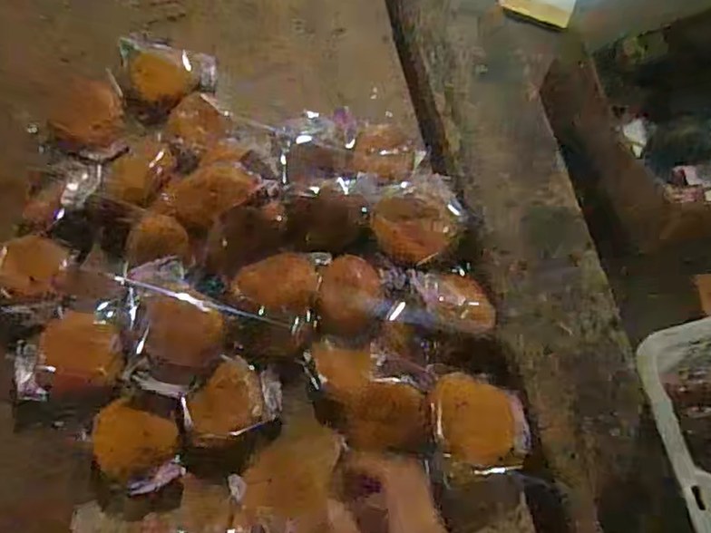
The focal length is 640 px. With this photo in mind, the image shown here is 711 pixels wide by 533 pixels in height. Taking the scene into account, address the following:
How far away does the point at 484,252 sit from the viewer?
0.616 metres

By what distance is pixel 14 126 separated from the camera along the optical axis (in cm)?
73.2

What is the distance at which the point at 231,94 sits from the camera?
0.736 m

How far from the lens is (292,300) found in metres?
0.607

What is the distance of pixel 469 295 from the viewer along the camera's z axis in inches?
23.55

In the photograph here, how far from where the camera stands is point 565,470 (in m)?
0.548

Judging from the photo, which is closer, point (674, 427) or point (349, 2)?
point (674, 427)

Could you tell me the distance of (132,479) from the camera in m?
0.566

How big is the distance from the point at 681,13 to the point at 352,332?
493 millimetres

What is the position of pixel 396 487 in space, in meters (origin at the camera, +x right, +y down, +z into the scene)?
(0.030, 0.158, 0.457)

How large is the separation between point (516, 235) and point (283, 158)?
246 mm

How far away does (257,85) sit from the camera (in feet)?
2.445

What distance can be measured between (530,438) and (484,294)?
13.6cm

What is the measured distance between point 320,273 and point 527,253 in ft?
0.658

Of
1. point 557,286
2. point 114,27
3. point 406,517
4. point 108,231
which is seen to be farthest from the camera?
point 114,27

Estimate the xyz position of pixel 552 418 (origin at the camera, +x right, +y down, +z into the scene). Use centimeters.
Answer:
(17.4, 13.4, 56.1)

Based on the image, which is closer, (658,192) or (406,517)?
(406,517)

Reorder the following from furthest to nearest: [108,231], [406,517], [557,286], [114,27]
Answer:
[114,27]
[108,231]
[557,286]
[406,517]

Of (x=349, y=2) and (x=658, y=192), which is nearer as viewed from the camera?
(x=658, y=192)

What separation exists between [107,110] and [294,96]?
21.0cm

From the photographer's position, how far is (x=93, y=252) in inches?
25.65

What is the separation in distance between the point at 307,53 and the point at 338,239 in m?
0.272

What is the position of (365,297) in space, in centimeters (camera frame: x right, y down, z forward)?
(1.0, 3.0, 61.3)
